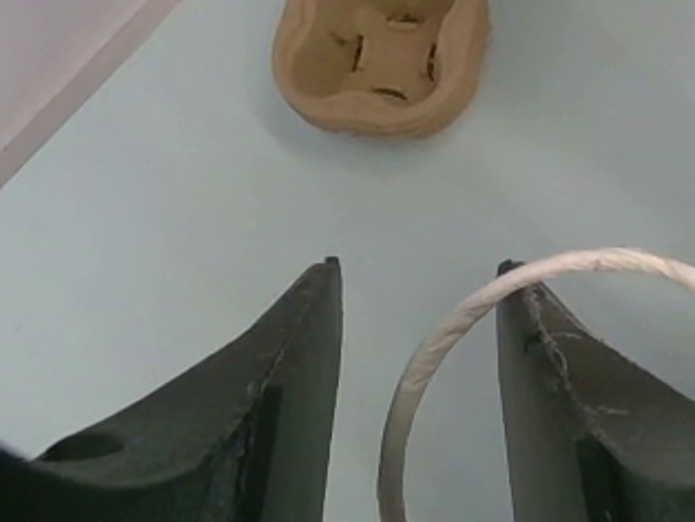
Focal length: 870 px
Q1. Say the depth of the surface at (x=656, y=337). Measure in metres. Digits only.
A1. 0.416

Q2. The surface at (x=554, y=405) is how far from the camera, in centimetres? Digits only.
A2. 8.9

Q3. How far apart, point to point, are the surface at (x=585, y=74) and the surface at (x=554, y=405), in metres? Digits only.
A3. 0.398

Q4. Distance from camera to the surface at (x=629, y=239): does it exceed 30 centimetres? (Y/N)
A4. Y

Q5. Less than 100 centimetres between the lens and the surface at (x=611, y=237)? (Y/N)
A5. Y

